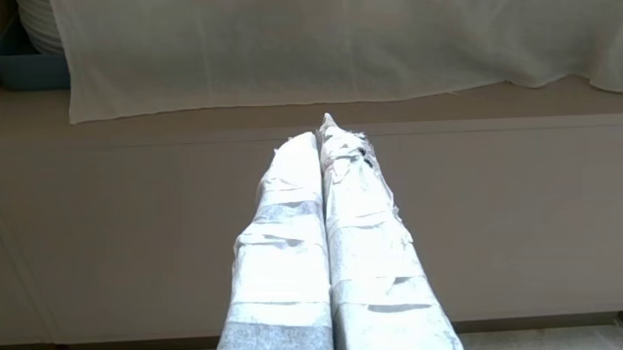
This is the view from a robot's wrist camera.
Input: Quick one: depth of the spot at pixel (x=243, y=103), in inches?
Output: 21.4 inches.
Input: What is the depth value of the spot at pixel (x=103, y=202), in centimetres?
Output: 55.7 centimetres.
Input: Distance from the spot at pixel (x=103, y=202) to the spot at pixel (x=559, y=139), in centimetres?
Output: 47.7 centimetres.
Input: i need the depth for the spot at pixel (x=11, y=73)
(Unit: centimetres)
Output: 54.1 centimetres.
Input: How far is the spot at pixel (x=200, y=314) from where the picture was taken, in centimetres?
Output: 70.1 centimetres.
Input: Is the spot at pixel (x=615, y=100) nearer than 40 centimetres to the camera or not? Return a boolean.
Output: False
